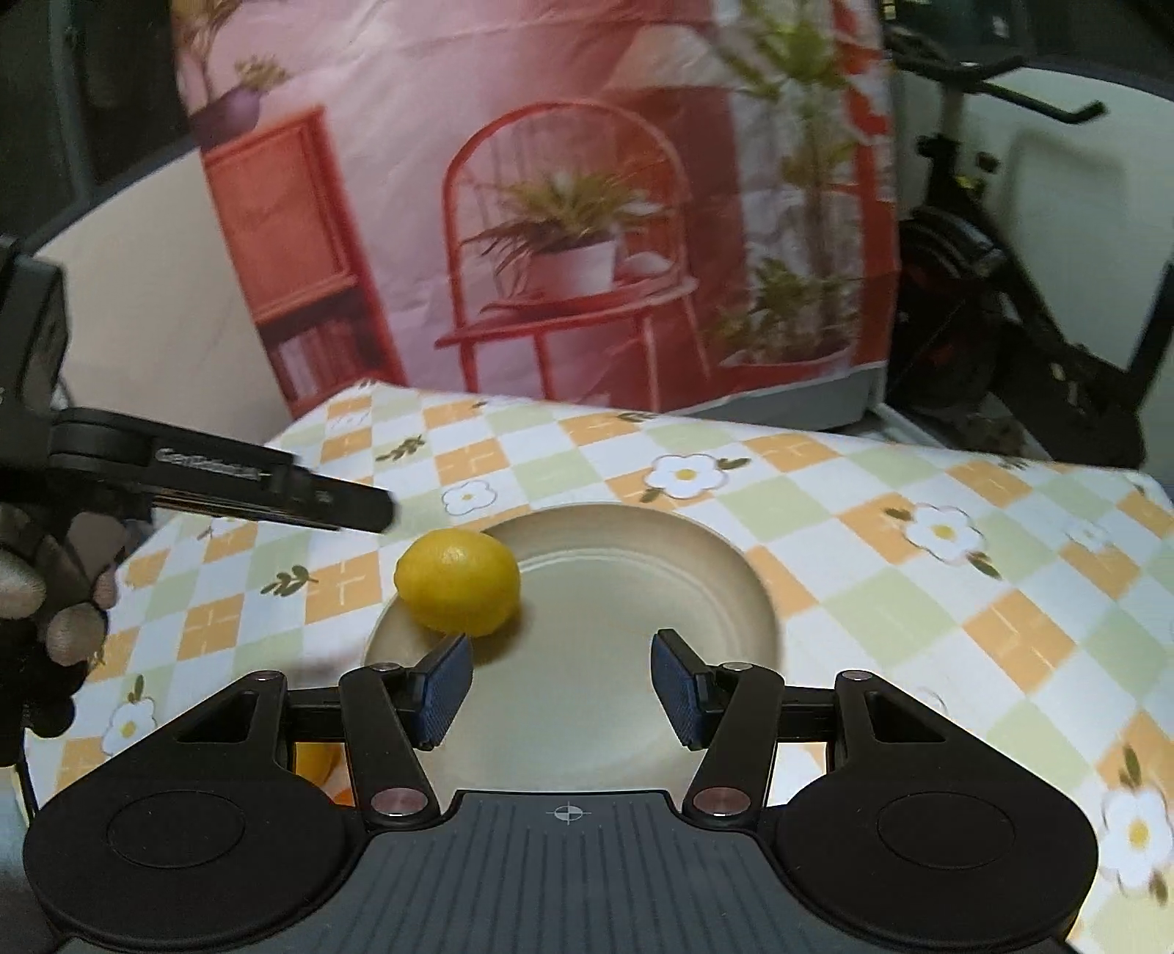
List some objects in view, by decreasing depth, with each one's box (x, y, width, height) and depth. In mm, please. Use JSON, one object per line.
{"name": "yellow lemon", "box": [394, 528, 127, 109], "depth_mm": 255}
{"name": "beige round plate", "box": [367, 504, 414, 300], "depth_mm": 243}

